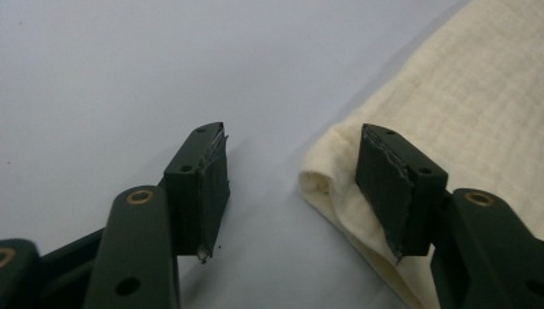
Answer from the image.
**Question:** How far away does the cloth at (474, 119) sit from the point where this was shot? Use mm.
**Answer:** 101

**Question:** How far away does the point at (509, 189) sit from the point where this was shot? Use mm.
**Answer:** 91

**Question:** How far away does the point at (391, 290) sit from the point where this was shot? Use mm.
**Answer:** 93

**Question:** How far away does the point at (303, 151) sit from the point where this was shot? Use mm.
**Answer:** 116

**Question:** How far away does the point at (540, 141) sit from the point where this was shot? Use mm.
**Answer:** 100

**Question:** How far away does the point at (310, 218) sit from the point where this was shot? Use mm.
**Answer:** 103

